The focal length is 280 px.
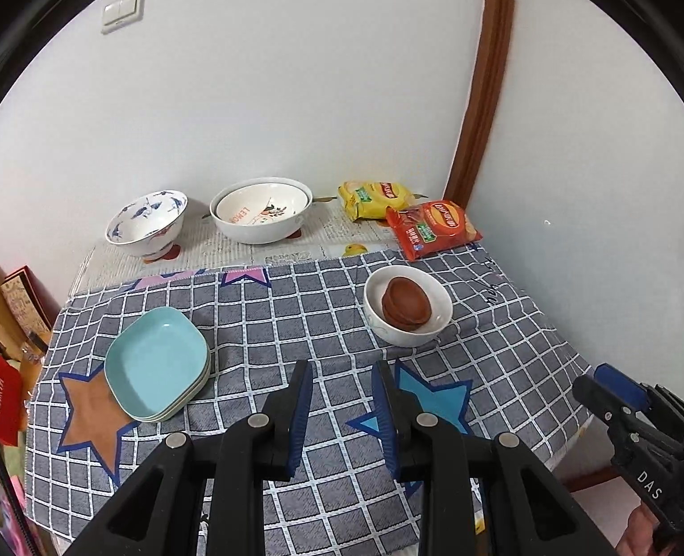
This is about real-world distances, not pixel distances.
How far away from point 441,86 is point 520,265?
0.487 m

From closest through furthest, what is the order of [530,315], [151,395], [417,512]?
1. [417,512]
2. [151,395]
3. [530,315]

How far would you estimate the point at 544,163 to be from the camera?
0.450 m

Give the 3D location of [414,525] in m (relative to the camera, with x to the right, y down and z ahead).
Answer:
(0.078, 0.257, 0.192)

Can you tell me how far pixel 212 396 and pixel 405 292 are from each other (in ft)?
0.920

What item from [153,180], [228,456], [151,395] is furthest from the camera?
[153,180]

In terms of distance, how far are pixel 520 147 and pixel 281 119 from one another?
54.5cm

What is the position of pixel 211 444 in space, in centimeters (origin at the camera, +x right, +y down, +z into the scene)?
(-4.1, 5.1, 6.7)

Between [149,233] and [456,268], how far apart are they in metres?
0.632

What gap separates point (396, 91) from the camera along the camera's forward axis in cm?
51.4

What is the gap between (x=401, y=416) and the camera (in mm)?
80

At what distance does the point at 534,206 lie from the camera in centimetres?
51.1

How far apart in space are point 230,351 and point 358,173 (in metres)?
0.504

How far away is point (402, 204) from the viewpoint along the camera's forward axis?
1.904ft

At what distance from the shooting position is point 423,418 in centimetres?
7.6

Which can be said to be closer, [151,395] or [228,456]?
[228,456]

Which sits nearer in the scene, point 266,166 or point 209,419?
point 209,419

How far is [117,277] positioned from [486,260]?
754 millimetres

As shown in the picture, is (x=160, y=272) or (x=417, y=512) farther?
(x=160, y=272)

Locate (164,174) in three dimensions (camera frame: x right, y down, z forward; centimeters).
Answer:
(-37.4, -22.8, 46.6)

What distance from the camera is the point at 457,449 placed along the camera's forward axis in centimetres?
6.0

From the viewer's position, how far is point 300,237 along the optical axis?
1.700ft

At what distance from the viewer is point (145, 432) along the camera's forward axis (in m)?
0.229
